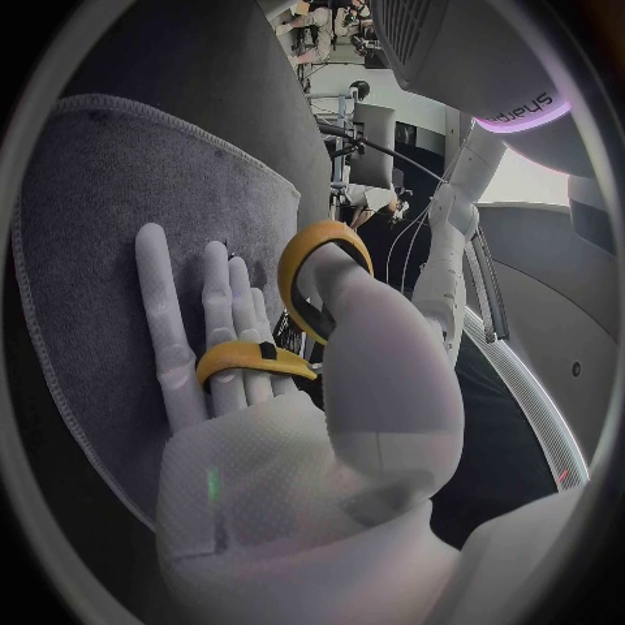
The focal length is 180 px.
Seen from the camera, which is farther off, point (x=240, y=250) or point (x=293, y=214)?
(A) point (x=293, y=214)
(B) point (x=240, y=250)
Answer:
A
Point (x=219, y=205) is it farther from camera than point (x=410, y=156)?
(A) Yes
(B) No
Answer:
B
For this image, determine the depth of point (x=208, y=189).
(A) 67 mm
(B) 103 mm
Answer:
B
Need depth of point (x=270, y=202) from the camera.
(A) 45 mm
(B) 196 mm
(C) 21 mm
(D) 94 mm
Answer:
B
